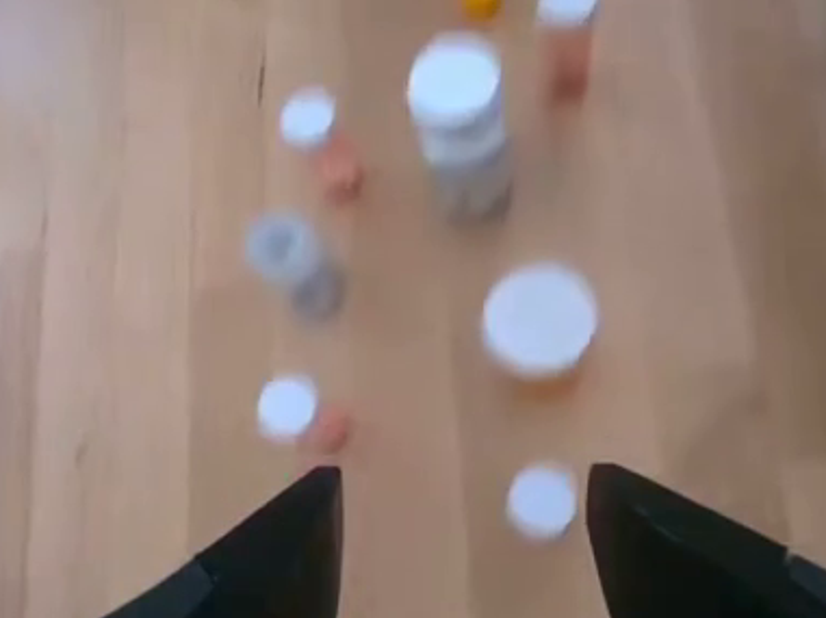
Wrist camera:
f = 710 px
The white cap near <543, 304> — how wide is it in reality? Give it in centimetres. 4.5 cm
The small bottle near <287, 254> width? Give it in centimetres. 2.9 cm
